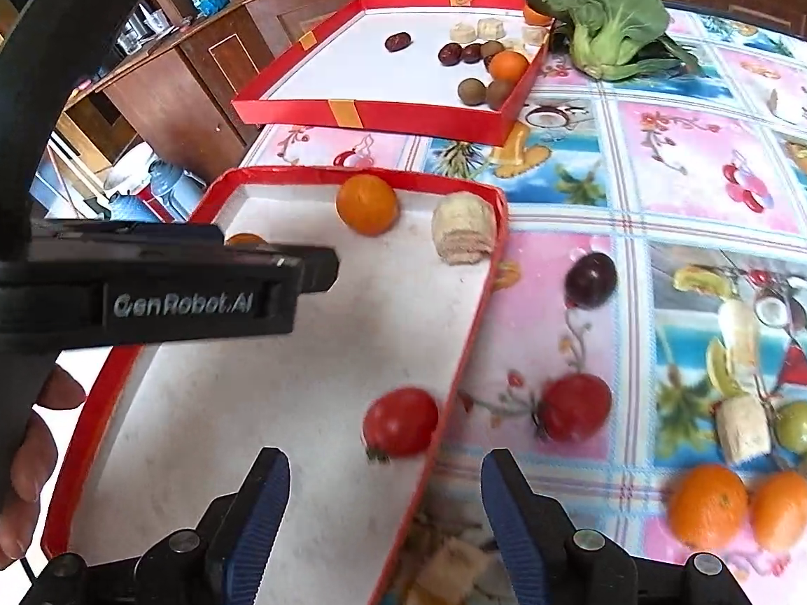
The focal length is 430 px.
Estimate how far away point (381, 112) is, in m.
0.29
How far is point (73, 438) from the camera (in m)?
0.21
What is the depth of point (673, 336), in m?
0.18
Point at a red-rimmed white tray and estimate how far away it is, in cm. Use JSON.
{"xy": [174, 425], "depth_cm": 23.3}
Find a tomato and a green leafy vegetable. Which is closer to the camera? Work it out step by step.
Tomato: pixel (400, 422), depth ≈ 17.6 cm
Green leafy vegetable: pixel (606, 30), depth ≈ 23.7 cm
Compare the depths: 17.6 < 23.7
Closer: tomato
